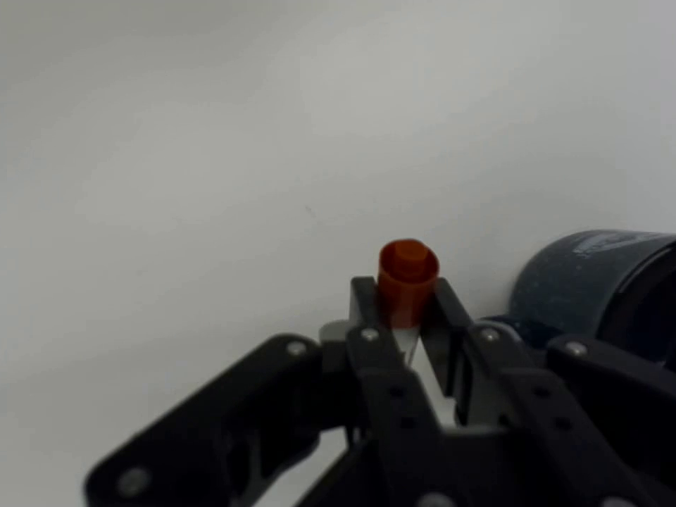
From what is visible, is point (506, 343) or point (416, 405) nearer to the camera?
point (416, 405)

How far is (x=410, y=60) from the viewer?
0.286 m

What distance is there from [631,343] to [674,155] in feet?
0.355

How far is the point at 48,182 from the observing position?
27.8 cm

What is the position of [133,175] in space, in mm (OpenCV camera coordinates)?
(-114, -43, 281)

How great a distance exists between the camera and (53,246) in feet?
0.924

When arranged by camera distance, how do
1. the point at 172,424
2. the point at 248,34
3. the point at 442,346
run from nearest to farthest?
the point at 172,424 < the point at 442,346 < the point at 248,34

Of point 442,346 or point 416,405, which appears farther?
point 442,346

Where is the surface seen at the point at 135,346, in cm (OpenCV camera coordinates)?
(-11.7, 5.4, 29.0)

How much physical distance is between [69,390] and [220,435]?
0.245 meters

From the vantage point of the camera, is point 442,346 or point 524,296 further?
point 524,296

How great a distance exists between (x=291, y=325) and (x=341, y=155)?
10.0cm

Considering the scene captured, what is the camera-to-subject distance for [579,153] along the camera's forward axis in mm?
297

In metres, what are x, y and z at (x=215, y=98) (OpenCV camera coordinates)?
(-0.067, -0.085, 0.280)

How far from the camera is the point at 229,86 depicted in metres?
0.280

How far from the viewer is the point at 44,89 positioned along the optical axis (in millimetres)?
273

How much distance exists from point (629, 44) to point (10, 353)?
38.7 centimetres

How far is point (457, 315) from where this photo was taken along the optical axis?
14.4 centimetres

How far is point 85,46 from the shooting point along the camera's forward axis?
27.3 cm

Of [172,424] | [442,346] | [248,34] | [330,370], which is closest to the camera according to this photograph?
[172,424]

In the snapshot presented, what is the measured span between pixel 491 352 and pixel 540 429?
0.109 feet

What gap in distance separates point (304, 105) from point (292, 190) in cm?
4.7

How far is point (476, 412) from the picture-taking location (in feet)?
0.400
